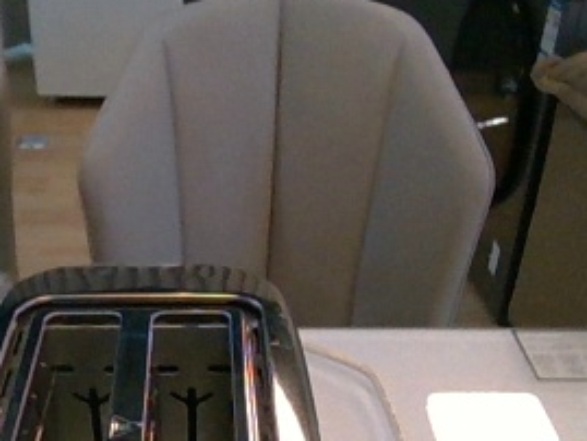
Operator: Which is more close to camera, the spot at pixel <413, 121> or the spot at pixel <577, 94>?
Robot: the spot at pixel <413, 121>
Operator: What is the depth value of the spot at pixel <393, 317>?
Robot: ~118.1 centimetres
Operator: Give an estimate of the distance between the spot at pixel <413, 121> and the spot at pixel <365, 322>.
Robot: ~27.7 centimetres
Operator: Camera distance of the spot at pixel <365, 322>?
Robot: ~121.4 centimetres
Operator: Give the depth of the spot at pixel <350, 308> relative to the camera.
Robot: ~122.6 centimetres
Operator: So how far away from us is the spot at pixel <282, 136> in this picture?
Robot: ~117.3 centimetres
